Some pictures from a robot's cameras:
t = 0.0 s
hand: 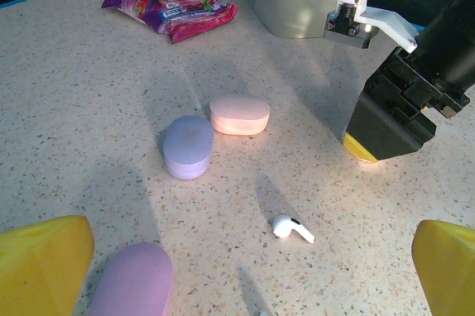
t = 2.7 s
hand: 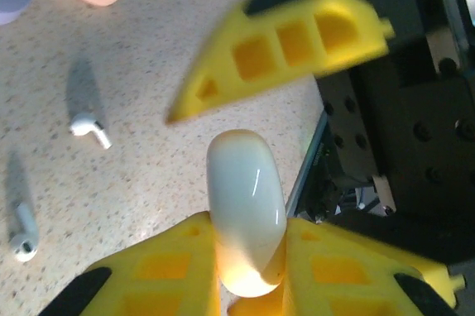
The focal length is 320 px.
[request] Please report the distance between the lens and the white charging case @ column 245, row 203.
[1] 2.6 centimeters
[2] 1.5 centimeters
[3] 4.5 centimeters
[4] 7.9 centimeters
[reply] [4]
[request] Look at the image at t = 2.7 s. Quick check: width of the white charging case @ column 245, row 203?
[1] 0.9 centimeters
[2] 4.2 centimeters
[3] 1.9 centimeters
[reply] [3]
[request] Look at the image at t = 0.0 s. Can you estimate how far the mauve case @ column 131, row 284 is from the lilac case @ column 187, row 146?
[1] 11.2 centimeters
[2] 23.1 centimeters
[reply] [1]
